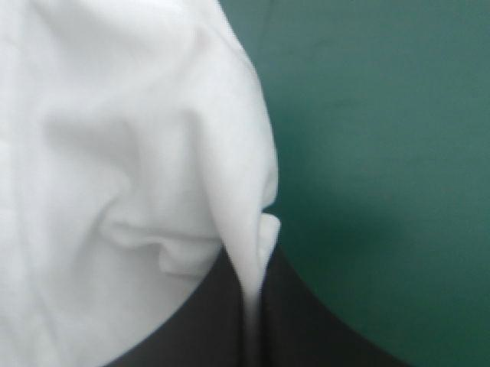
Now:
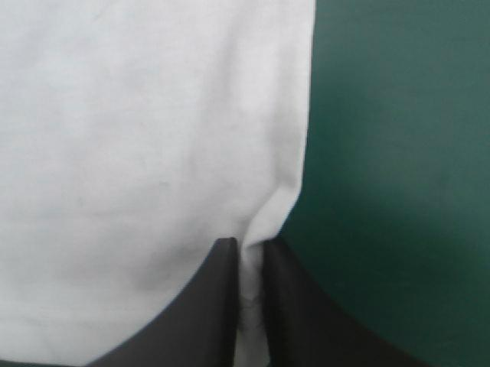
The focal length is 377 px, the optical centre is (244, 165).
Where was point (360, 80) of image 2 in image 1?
[310, 184]
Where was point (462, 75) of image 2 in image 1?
[379, 178]
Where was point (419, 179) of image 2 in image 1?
[359, 251]
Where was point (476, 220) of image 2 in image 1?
[403, 279]
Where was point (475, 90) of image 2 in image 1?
[389, 188]
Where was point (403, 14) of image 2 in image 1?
[334, 140]
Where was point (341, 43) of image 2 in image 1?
[293, 160]
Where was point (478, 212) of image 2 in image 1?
[404, 273]
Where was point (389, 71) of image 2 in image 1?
[329, 177]
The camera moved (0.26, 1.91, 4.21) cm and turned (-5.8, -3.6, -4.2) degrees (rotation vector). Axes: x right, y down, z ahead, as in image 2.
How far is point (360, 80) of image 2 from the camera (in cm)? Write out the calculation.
In image 1: (310, 184)
Lens distortion: small
Corrected for the turn = (310, 184) rotated by (5.8, 3.6, 4.2) degrees = (334, 152)
Parallax in y = 152 - 80 = 72 px
Pixels from centre = 152 - 165 = -13 px
Depth = (focal length × move down - pixels from centre × move ahead) / parallax = (377 × 1.91 - (-13) × 4.21) / 72 = (720.07 - (-54.73)) / 72 = 774.8 / 72 = 10.8 cm
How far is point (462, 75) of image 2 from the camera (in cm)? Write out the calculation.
In image 1: (379, 178)
Lens distortion: small
Corrected for the turn = (379, 178) rotated by (5.8, 3.6, 4.2) degrees = (406, 151)
Parallax in y = 151 - 75 = 76 px
Pixels from centre = 151 - 165 = -14 px
Depth = (focal length × move down - pixels from centre × move ahead) / parallax = (377 × 1.91 - (-14) × 4.21) / 76 = (720.07 - (-58.94)) / 76 = 779.01 / 76 = 10.3 cm
